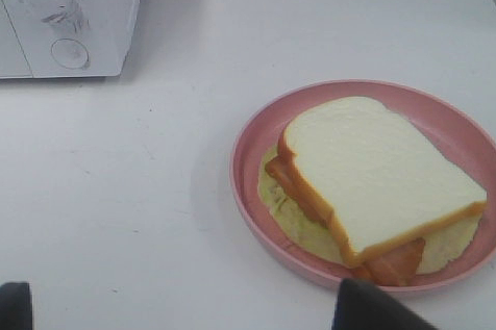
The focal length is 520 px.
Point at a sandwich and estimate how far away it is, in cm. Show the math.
Position in the image: (356, 186)
Edge pixels: (289, 124), (444, 266)
Span in pixels = sqrt((444 - 289)^2 + (266 - 124)^2) = 210 px
Real span: about 15.0 cm
Distance = focal length * real span / span in pixels = 520 * 15.0 / 210 = 37.1 cm
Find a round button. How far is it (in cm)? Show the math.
Position in the image: (70, 52)
Edge pixels: (51, 53), (88, 53)
Span in pixels = 88 - 51 = 37 px
Real span: about 3.6 cm
Distance = focal length * real span / span in pixels = 520 * 3.6 / 37 = 50.6 cm
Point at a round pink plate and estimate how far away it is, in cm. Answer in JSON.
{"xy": [449, 129], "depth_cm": 44.0}
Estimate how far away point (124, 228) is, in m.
0.428
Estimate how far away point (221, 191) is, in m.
0.445
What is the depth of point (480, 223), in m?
0.384
